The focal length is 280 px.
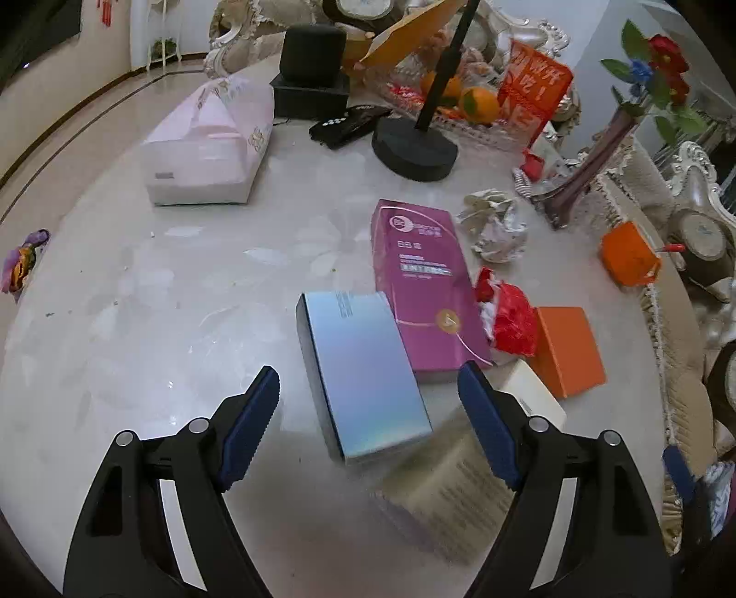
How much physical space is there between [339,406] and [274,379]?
0.028 meters

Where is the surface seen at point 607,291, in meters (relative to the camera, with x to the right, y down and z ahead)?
(0.315, -0.010, 0.273)

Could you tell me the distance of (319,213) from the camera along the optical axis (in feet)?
0.683

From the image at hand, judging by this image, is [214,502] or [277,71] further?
[277,71]

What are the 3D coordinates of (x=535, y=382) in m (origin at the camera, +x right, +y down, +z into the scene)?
(0.085, 0.042, 0.121)

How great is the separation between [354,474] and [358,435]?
0.144 ft

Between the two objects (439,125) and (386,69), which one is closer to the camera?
(439,125)

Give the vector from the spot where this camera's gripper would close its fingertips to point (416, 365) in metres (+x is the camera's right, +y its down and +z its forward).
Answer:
(0.024, -0.003, 0.003)

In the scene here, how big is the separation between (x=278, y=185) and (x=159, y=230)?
104mm

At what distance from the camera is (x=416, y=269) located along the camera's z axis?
163 millimetres

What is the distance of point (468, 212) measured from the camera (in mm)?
224

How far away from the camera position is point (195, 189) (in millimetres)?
171

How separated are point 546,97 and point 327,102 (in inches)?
14.32

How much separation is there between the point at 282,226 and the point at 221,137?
0.265 ft

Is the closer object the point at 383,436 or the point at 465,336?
the point at 383,436

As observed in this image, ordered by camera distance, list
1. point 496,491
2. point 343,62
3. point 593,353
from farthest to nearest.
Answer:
1. point 343,62
2. point 593,353
3. point 496,491

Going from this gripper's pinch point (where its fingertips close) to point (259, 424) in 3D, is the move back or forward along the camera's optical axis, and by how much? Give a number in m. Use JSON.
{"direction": "back", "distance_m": 0.041}

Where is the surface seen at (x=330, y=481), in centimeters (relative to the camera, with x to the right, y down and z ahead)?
(-1.9, 9.0, 11.9)

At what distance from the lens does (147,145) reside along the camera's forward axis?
0.435 ft

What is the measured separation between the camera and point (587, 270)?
0.279 m

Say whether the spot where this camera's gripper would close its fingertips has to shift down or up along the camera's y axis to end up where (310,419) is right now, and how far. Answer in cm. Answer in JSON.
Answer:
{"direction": "down", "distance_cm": 2.6}

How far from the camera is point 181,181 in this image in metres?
0.162

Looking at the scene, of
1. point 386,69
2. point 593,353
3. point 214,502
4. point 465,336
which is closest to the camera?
point 214,502

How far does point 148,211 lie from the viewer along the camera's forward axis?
0.170 meters

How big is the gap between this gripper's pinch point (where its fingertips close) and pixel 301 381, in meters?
0.037

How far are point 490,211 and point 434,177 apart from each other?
9.2cm

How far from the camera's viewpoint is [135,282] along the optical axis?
0.141 m
